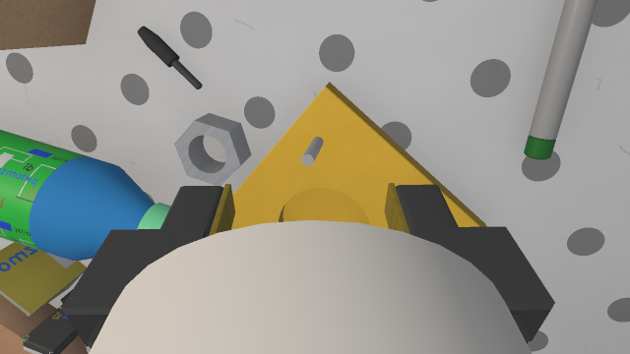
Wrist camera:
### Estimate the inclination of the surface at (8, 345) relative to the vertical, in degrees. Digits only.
90

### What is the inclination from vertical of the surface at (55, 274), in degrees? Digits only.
0

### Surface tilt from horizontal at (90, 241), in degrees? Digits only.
27

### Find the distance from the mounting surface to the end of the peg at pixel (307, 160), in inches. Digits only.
1.0

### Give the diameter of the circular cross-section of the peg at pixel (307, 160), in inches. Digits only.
0.2

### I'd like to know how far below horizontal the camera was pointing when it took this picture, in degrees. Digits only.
65

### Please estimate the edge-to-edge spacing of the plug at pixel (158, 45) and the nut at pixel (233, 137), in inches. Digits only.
0.5

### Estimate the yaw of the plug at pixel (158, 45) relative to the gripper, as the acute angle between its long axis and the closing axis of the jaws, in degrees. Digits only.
45

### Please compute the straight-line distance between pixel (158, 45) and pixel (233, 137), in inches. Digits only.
2.3

